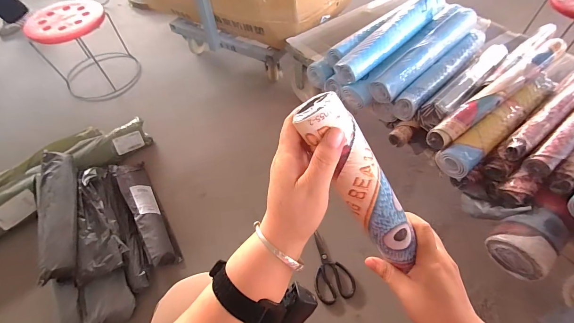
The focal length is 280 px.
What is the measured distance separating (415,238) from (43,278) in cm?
91.1

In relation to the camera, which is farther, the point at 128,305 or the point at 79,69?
the point at 79,69

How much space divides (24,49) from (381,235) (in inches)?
69.04

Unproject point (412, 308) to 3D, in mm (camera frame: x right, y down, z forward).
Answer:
(144, 169, 316)

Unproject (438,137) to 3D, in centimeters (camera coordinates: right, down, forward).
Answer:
(33.7, -5.4, 61.1)

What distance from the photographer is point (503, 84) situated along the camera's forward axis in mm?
668

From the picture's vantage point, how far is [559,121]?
59.2cm

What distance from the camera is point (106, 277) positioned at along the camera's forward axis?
2.598 ft

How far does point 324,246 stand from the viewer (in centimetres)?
88.0

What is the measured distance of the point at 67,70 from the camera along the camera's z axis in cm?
130.3

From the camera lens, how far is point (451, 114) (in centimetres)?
65.7

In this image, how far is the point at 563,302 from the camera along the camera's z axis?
28.90 inches

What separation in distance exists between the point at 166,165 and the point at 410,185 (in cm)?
90.4

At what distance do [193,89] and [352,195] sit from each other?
1.435m

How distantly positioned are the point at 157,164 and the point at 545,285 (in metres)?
1.304

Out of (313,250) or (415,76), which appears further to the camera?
(313,250)

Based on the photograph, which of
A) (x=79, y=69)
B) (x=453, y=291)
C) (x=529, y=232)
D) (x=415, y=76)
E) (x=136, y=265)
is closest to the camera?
(x=453, y=291)

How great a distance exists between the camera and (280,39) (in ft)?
3.701

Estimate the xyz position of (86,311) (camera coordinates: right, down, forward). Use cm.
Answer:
(-53.9, 40.4, 74.0)

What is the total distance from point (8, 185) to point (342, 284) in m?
1.172

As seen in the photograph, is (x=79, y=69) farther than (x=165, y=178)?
Yes

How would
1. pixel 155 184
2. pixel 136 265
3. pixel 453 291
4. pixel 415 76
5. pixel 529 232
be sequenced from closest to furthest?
pixel 453 291 < pixel 529 232 < pixel 415 76 < pixel 136 265 < pixel 155 184

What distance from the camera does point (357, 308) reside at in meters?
0.772
